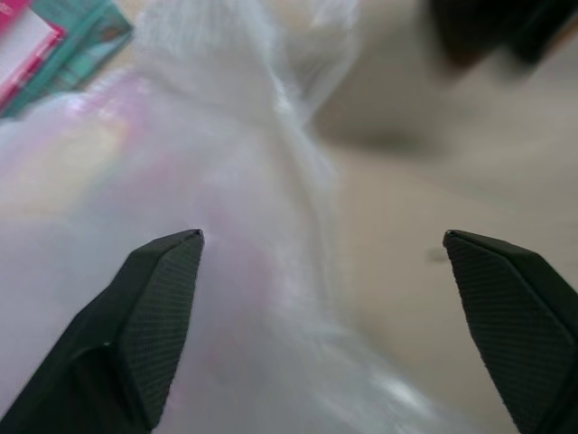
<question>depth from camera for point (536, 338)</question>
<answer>Maybe 64 mm.</answer>
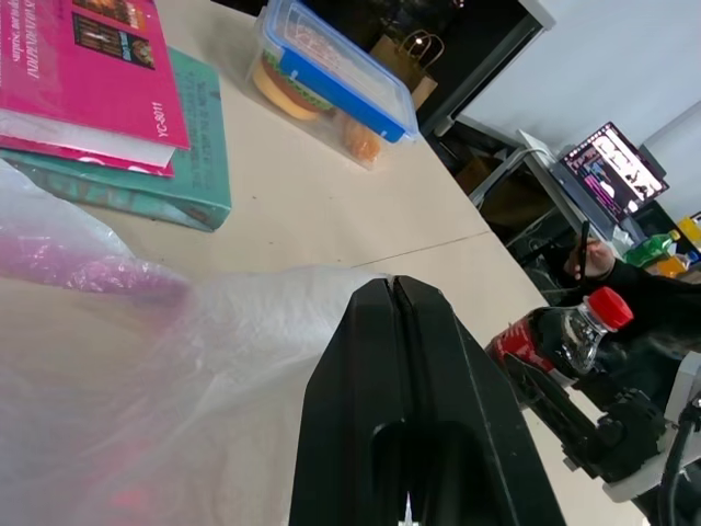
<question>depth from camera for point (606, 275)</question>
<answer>Maybe 982 mm.</answer>
